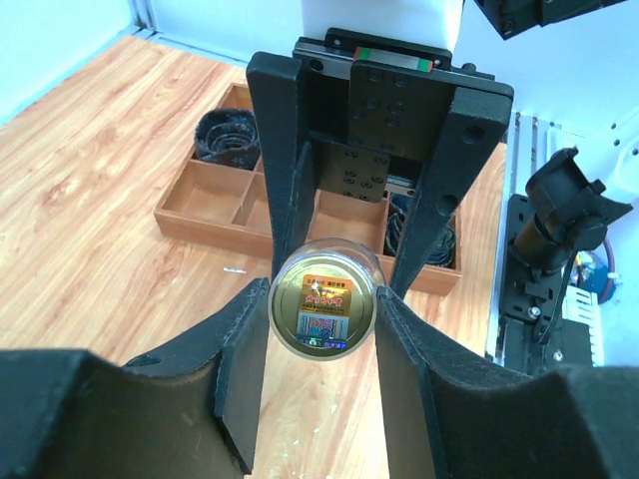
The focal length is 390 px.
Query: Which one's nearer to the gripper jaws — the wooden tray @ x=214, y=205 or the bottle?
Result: The bottle.
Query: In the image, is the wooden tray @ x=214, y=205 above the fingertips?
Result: Yes.
